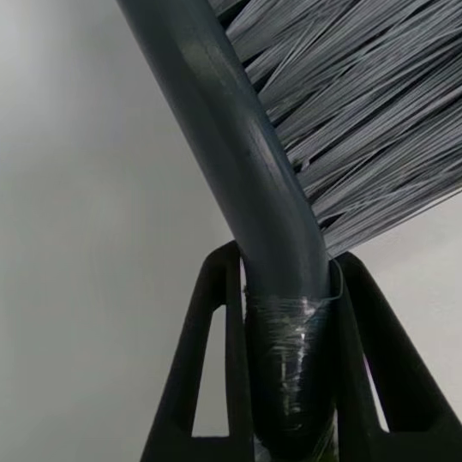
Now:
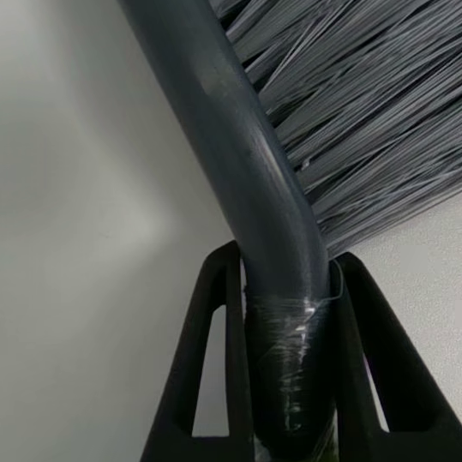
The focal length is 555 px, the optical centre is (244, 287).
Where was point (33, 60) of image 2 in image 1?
out of view
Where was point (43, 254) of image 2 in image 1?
[75, 133]
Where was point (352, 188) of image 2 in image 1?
moved
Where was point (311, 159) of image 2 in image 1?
moved
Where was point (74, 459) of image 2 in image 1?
[82, 279]
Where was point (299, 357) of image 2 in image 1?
moved
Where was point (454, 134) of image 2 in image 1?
moved
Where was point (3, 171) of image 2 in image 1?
[54, 74]
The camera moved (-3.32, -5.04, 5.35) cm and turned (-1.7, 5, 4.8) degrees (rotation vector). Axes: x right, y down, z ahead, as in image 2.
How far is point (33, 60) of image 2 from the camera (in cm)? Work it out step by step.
Same point in image 1: out of view, so can't triangulate
Depth ≈ 15.1 cm
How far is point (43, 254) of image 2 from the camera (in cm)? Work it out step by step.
Same point in image 1: (75, 133)
Lens distortion: small
Without the rotation = (75, 133) rotated by (1.7, -5, -4.8) degrees = (5, 127)
Shift in y = 127 − 254 = -127 px
Pixels from centre = 127 − 287 = -160 px
Depth = (focal length × move down − pixels from centre × move ahead) / shift = (555 × (-5.04) − (-160) × 5.35) / (-127) = (-2797.2 − (-856)) / (-127) = -1941.2 / (-127) = 15.3 cm
